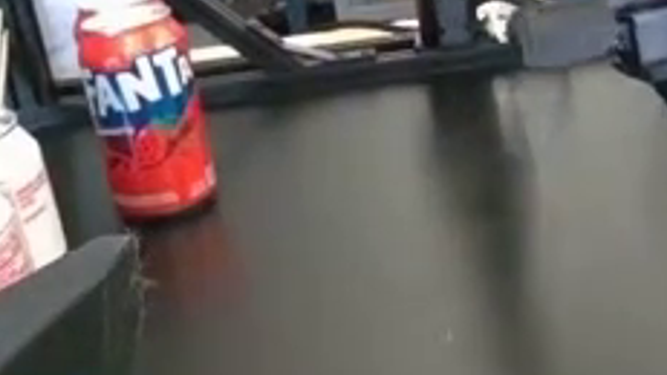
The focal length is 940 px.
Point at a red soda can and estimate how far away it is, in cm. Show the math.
Position in the image: (137, 44)
Edge pixels: (125, 10), (168, 213)
Apparent size = √((168 - 125)² + (213 - 10)²) = 208 px
Physical size ≈ 12.4 cm
Depth = focal length · physical size / apparent size = 940 · 12.4 / 208 = 56.0 cm
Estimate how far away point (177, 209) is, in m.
0.569
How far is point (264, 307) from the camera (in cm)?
46.1
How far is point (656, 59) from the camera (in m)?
0.333
